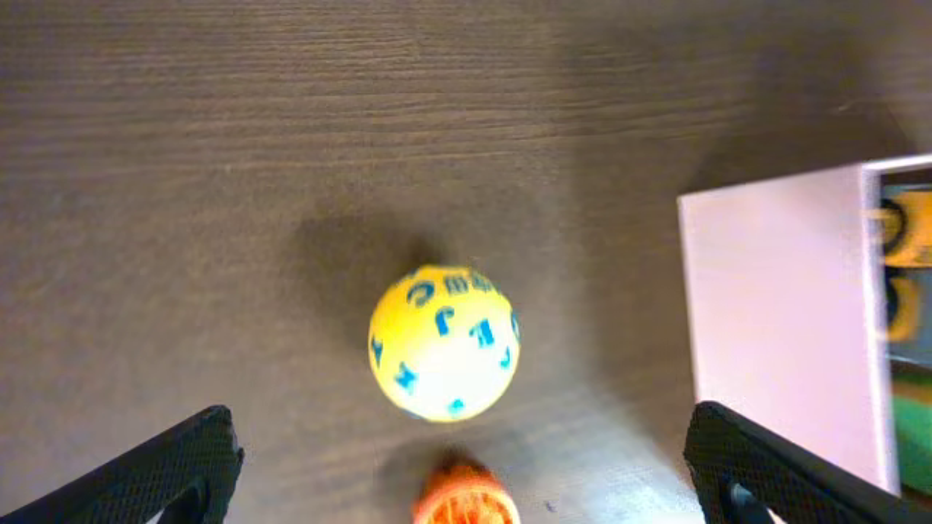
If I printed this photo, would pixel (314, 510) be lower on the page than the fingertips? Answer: yes
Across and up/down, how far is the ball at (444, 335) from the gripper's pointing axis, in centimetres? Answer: left 0.9 cm; down 3.3 cm
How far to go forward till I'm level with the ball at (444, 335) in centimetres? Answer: ~8.0 cm
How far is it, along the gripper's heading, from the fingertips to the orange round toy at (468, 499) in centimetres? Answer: ~8.3 cm
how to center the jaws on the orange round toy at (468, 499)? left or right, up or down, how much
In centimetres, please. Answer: right 0.0 cm; down 13.0 cm
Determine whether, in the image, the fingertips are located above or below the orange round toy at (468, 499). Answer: above
